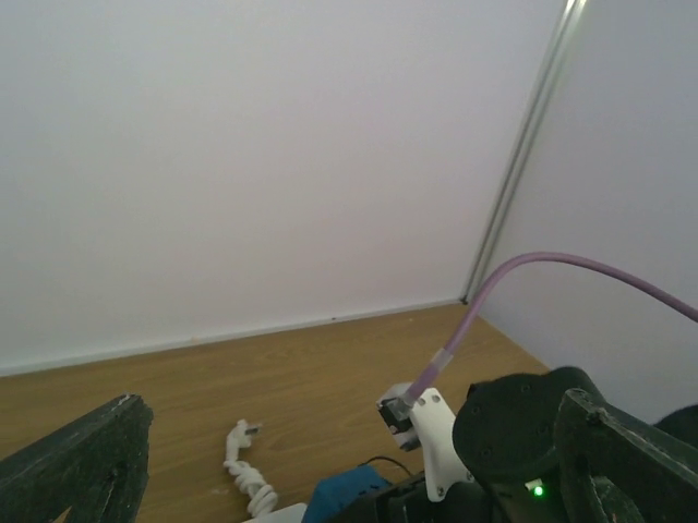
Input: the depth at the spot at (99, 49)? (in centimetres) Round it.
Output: 47
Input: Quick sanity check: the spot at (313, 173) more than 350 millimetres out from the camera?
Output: yes
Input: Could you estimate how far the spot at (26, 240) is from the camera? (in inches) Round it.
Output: 20
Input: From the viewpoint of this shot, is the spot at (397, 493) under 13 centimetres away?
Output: no
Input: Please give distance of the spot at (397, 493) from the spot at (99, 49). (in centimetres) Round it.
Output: 53
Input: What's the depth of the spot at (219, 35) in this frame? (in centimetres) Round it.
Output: 52
